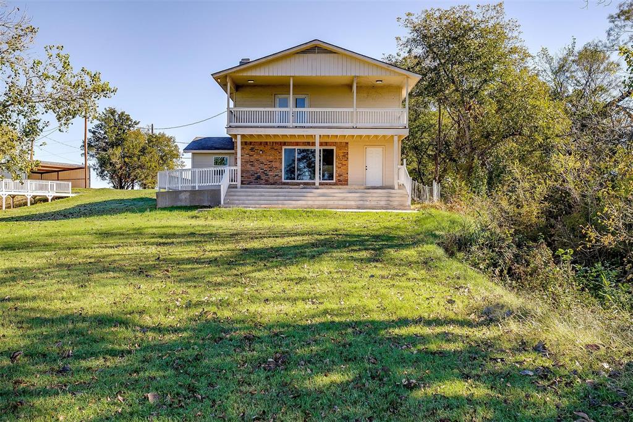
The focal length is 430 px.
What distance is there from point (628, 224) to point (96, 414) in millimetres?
9440

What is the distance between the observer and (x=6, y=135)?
45.0 feet

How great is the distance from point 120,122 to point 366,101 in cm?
3366

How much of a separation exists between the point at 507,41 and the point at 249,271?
22.1m

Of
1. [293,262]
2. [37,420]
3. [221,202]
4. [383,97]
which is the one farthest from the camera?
[383,97]

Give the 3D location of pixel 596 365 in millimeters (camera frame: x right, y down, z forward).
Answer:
(2937, 1616, 4461)

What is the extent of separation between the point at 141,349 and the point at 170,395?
1095 millimetres

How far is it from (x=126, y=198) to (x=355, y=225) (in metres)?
17.5

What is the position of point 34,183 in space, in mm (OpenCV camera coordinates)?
(-18898, -1846, 28578)

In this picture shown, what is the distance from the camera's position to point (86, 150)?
36500mm

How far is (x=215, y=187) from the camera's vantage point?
62.1 ft

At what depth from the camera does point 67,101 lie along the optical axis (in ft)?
47.1

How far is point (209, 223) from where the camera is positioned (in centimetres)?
1401

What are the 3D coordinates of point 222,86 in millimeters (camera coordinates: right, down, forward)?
(-4839, -6436, 22000)

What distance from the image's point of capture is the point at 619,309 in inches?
256

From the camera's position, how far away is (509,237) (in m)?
9.66

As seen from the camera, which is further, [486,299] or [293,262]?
[293,262]

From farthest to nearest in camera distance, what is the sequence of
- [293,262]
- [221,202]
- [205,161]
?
[205,161]
[221,202]
[293,262]

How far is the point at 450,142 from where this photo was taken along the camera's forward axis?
1220 inches

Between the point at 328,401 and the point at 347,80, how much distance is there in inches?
763

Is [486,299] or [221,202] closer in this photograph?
[486,299]

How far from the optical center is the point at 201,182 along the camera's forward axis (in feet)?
62.5

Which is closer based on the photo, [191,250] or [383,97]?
[191,250]
